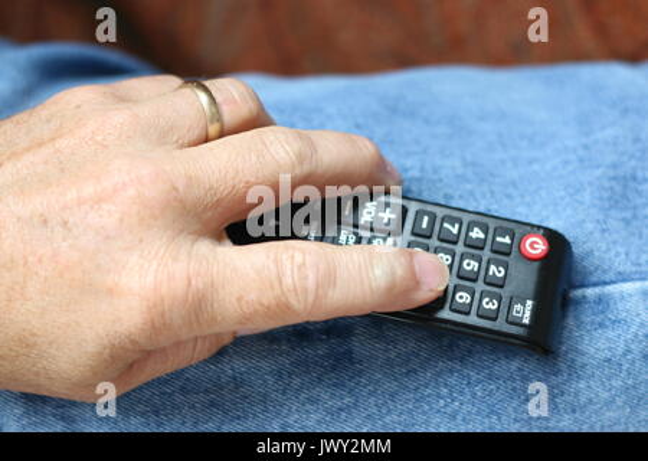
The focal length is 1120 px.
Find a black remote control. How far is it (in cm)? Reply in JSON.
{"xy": [473, 255], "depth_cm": 37.9}
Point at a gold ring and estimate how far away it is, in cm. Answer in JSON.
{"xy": [208, 107], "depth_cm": 37.8}
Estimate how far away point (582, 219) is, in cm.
38.5
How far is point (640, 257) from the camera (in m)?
0.375
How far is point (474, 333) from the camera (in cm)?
36.7
